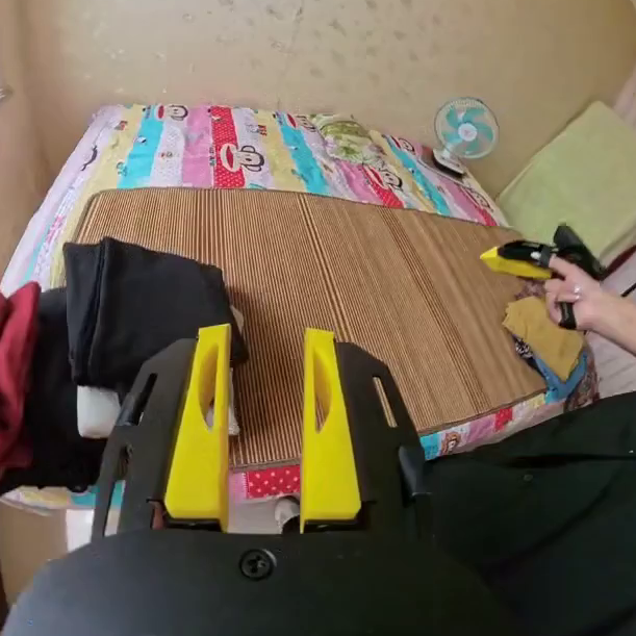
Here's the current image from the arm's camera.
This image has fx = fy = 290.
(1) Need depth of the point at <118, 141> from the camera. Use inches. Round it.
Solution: 41 in from the camera.
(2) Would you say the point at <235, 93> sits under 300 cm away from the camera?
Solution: Yes
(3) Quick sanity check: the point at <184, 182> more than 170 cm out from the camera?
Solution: No
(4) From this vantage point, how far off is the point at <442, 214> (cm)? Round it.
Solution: It's about 146 cm away.
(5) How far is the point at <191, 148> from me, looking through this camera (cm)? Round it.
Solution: Maybe 115 cm.
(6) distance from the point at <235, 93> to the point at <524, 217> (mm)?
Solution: The distance is about 2693 mm.
